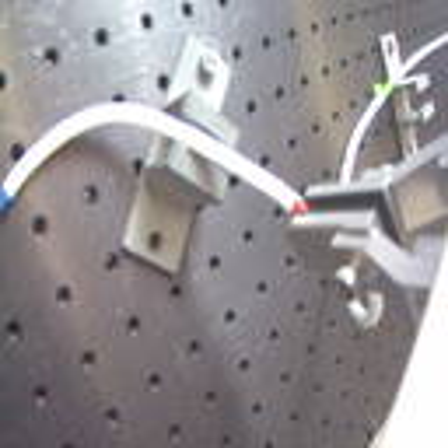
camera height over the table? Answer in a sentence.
It's 16.1 centimetres up.

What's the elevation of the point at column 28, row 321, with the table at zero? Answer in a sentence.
It's 0.0 centimetres up.

